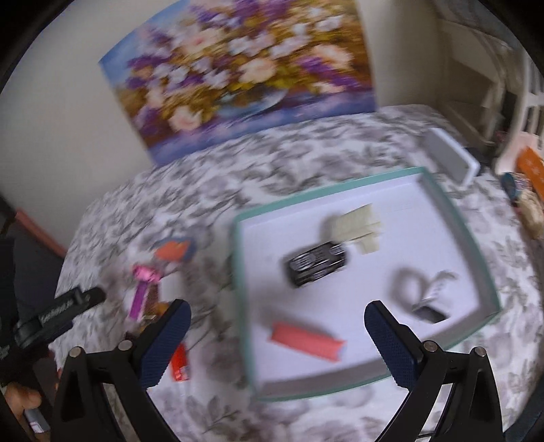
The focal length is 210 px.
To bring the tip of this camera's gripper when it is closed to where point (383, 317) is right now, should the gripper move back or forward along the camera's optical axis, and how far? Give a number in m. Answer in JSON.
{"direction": "back", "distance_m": 0.047}

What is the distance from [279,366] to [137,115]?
0.598 m

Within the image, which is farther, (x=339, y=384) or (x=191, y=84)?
(x=191, y=84)

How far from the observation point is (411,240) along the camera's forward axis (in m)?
0.221

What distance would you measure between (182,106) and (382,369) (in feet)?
1.925

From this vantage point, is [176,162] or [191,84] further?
[176,162]

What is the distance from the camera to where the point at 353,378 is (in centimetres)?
16.8

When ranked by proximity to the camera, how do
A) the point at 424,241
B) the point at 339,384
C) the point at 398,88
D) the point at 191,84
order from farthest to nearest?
the point at 398,88, the point at 191,84, the point at 424,241, the point at 339,384

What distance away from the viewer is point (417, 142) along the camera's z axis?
301 mm

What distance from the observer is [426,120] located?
0.329m

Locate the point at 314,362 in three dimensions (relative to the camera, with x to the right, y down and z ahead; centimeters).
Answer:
(4.0, 12.8, 18.9)

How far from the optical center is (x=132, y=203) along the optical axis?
456 millimetres

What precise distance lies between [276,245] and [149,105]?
46.0 centimetres

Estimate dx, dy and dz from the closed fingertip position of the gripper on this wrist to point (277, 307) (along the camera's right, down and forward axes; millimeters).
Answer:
(1, 41, 101)

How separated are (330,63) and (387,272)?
0.405 meters

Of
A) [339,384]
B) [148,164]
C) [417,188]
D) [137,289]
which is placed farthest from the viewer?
[148,164]

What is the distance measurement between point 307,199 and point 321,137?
7.02 inches

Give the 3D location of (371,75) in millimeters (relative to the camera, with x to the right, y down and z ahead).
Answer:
(204, -349, 308)

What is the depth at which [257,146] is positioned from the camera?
1.322 ft

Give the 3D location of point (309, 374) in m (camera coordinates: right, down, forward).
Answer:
(0.035, 0.140, 0.183)

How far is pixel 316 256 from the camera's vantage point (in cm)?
21.8

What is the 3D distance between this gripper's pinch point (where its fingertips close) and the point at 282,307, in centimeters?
10.7

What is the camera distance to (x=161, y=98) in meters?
0.352

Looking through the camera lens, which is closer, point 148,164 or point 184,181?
point 184,181

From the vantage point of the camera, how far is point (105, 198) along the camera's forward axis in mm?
557

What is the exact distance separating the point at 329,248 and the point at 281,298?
79 mm

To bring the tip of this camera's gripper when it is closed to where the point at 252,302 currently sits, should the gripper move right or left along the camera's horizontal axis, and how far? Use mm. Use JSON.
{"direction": "left", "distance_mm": 29}
